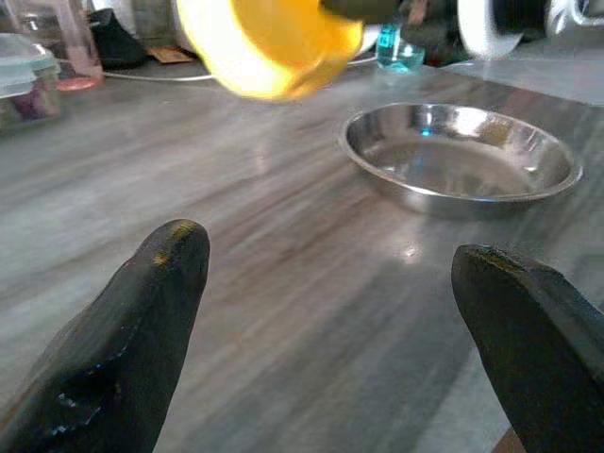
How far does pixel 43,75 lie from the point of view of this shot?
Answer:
About 35.2 cm
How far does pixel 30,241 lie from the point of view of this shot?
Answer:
About 21.1 cm
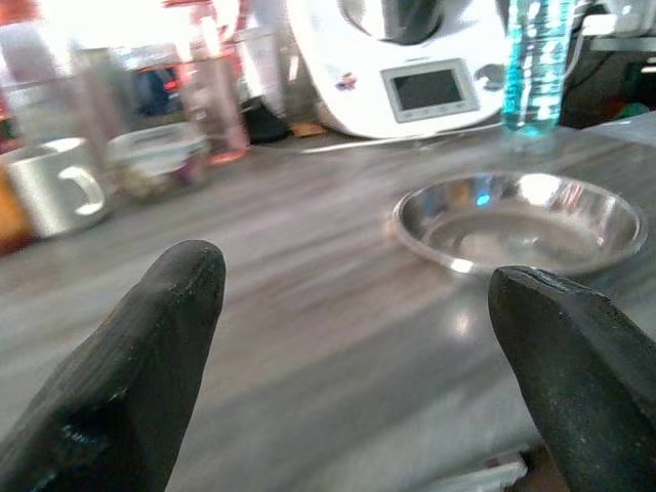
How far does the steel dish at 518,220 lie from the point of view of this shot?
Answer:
About 31.4 cm
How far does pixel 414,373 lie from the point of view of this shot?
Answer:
About 21.0 cm
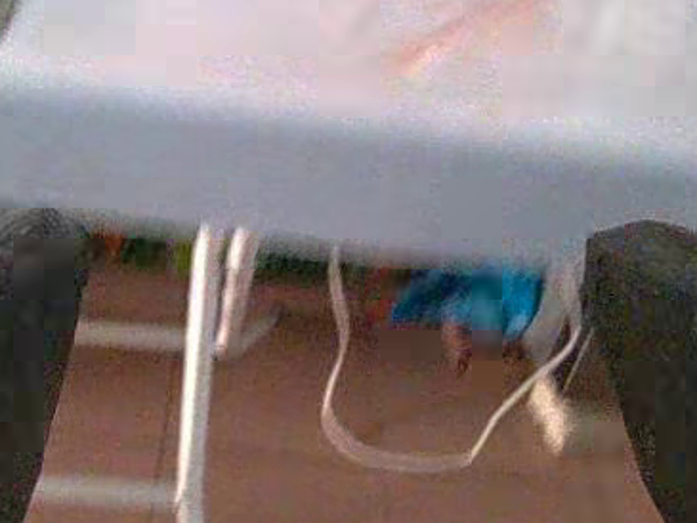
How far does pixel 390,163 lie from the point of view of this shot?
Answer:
About 21.0 cm
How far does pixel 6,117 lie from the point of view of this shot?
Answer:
About 18.6 cm
